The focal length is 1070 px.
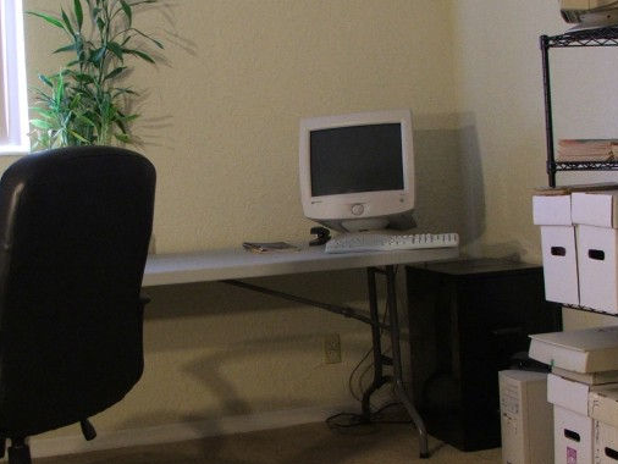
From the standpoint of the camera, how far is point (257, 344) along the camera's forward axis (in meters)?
4.34

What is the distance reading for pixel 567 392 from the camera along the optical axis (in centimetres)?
310

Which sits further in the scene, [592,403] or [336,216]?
[336,216]

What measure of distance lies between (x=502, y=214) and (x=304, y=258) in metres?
1.00

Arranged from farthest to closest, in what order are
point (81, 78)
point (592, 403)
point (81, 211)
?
point (81, 78) > point (592, 403) > point (81, 211)

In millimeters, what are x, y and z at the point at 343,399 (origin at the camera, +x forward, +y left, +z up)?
(4454, -141, -685)

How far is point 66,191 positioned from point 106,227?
0.17 meters

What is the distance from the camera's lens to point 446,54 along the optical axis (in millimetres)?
4511

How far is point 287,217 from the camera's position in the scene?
14.3 feet

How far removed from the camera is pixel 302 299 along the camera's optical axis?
399 cm

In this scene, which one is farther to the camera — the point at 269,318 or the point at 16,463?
the point at 269,318

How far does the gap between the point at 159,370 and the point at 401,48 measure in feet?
5.39

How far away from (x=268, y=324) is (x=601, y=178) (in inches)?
56.7

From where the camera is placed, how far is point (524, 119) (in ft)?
13.3

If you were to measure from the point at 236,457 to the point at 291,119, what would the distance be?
4.41 ft

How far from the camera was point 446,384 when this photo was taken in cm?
387

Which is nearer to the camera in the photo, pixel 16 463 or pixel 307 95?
pixel 16 463

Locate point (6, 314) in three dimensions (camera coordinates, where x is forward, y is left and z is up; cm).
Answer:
(242, 69, -19)

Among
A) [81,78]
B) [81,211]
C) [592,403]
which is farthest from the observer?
[81,78]

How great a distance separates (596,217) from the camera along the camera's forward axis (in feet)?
9.76

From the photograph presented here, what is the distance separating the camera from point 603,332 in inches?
126

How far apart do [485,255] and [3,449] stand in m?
2.37

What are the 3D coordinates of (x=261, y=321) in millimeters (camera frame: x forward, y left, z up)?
(4339, 190, -359)
